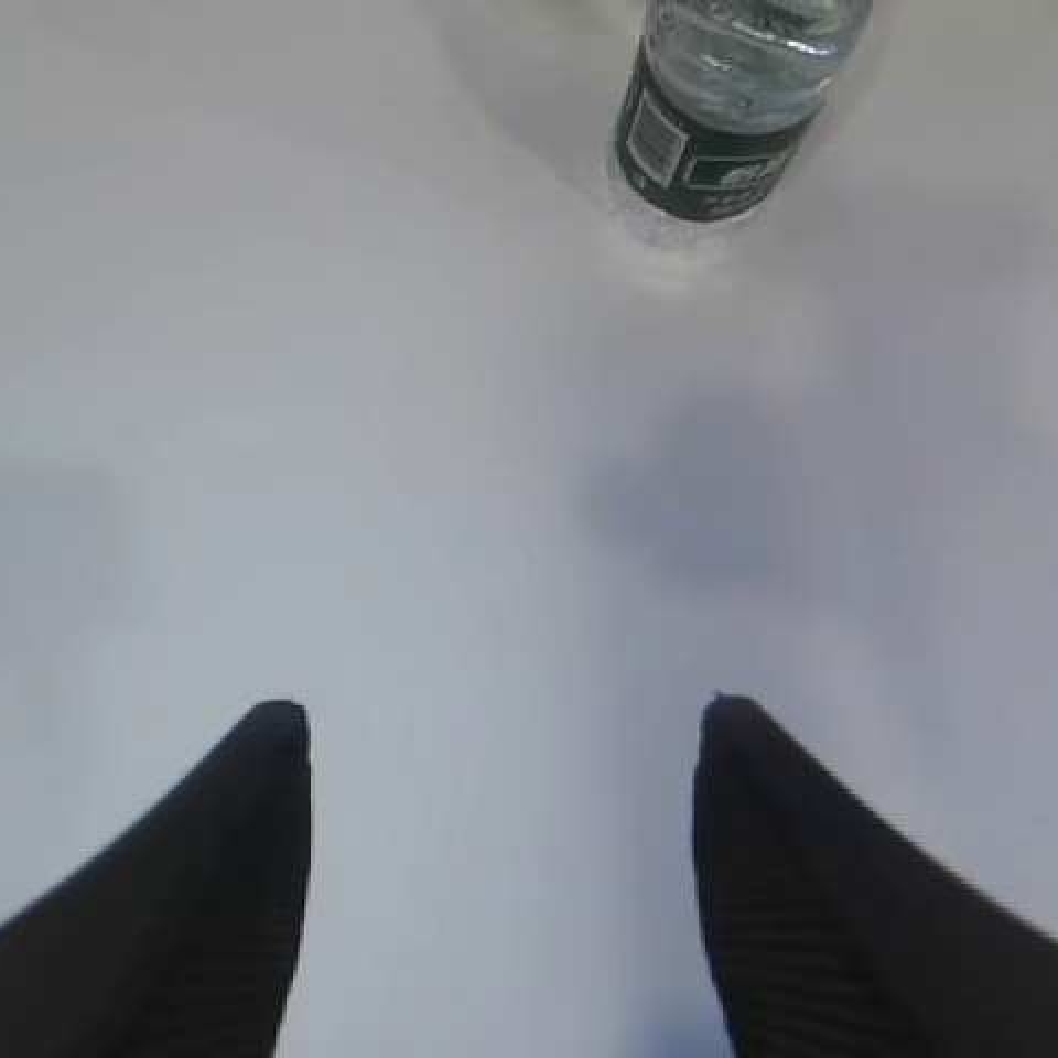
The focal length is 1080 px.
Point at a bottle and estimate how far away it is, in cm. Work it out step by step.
Location: (732, 76)
Edges: (636, 71), (812, 120)
Size in the image = √((812 - 636)² + (120 - 71)²) = 183 px
Actual size ≈ 5.4 cm
Depth = focal length · actual size / size in the image = 1080 · 5.4 / 183 = 31.9 cm
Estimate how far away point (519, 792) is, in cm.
35.1
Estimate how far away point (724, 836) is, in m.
0.107
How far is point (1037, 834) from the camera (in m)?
0.357
